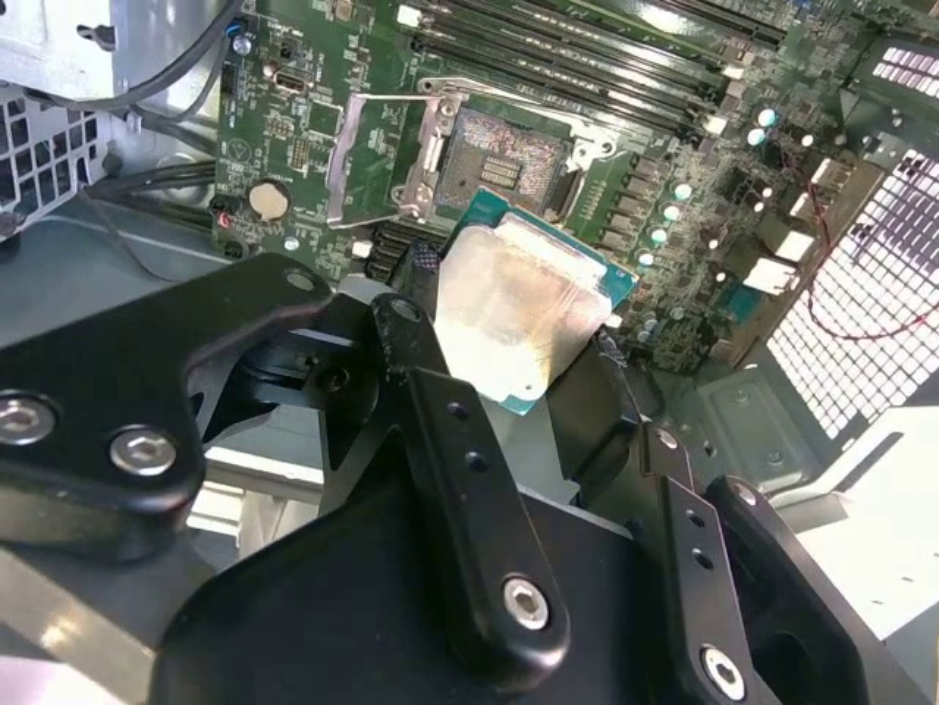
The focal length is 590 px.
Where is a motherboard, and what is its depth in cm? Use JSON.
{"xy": [669, 131], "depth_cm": 28.6}
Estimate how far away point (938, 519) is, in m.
0.247
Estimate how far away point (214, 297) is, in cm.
8.8
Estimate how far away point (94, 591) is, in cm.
5.6
